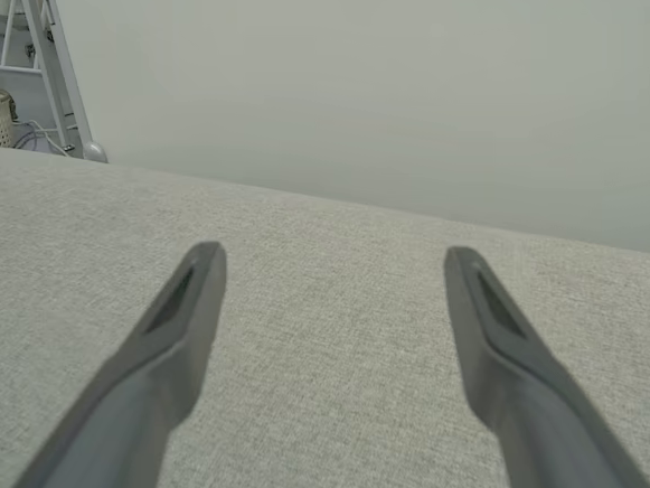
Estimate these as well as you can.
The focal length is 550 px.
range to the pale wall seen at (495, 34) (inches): 19
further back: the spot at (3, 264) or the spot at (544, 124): spot at (544, 124)
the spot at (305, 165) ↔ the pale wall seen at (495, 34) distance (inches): 10
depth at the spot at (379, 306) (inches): 11
